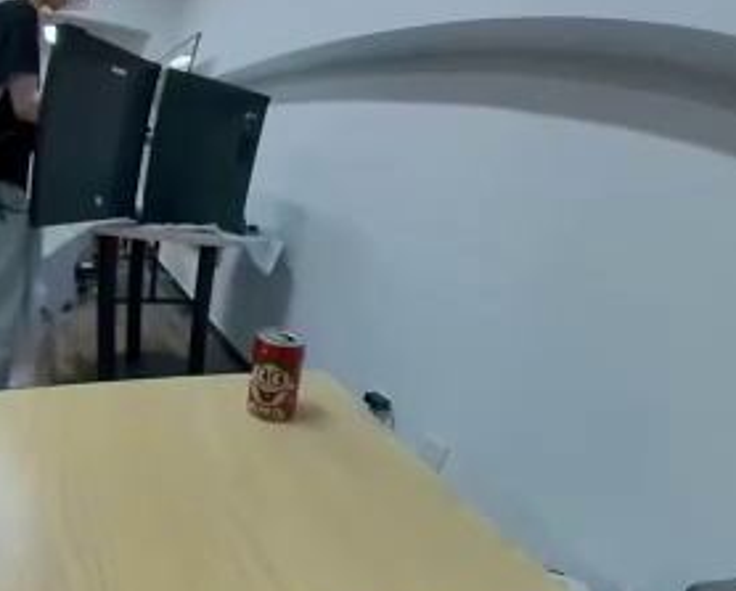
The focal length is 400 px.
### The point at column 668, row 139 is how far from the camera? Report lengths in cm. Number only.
69.8

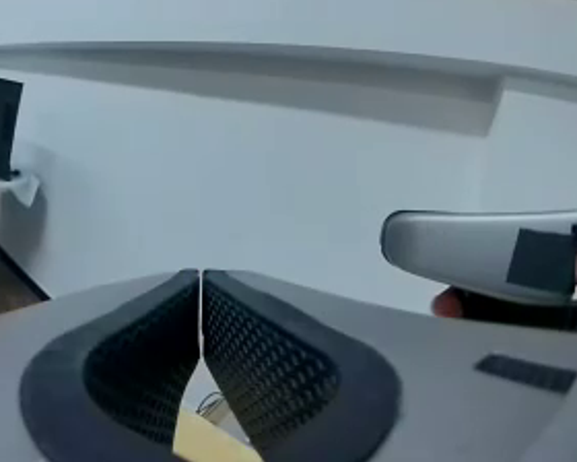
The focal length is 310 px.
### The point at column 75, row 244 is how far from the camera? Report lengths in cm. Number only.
133.6

